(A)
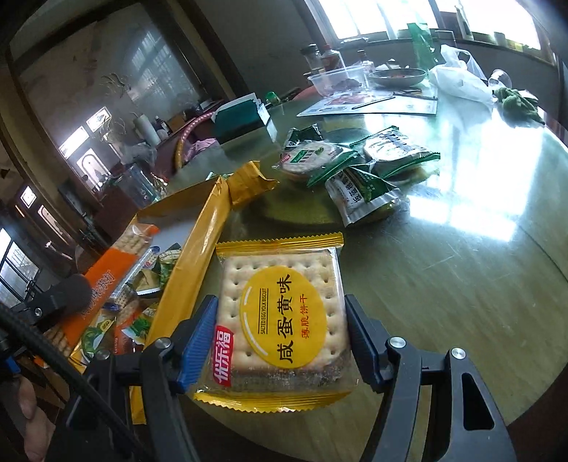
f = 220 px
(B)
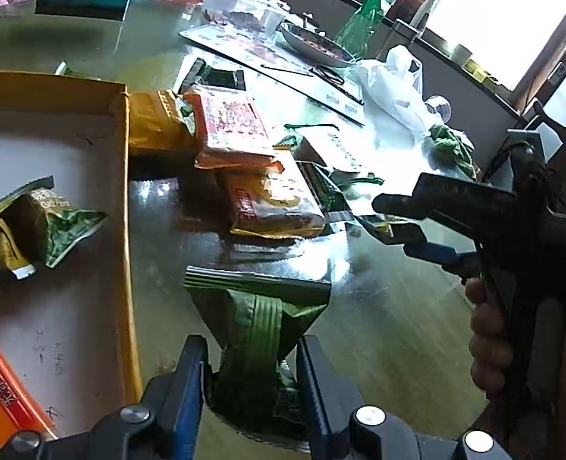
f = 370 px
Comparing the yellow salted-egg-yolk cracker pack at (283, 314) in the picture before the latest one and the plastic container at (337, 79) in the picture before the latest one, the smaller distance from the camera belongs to the yellow salted-egg-yolk cracker pack.
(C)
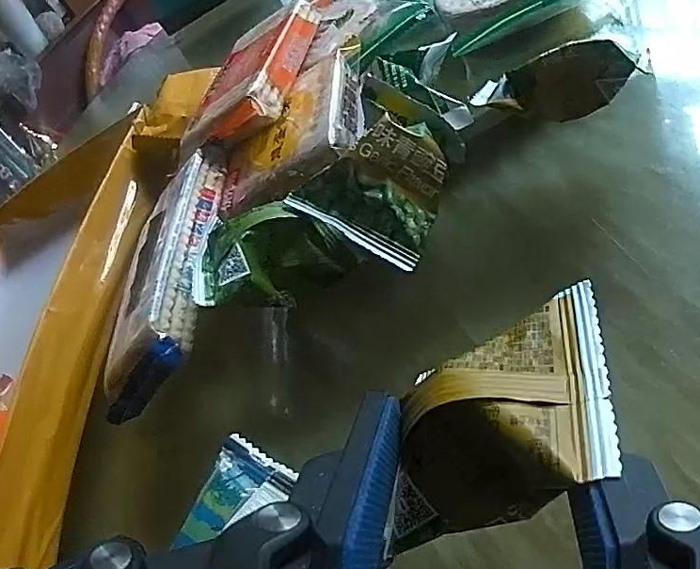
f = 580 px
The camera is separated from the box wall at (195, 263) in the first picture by 215 millimeters.
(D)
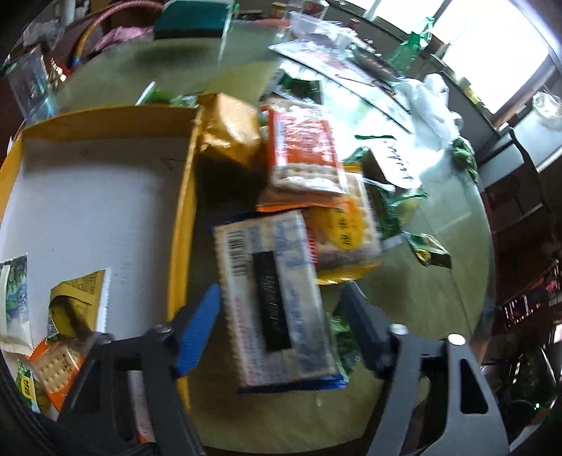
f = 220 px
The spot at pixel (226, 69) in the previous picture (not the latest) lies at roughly 307 millimeters from the camera.
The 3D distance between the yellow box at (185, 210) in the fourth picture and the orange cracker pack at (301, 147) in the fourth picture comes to 94 millimeters.
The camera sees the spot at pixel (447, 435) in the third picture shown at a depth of 109 millimeters.
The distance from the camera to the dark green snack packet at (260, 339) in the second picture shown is 103 millimeters.
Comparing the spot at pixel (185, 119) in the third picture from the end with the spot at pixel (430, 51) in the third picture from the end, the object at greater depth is the spot at pixel (430, 51) in the third picture from the end.
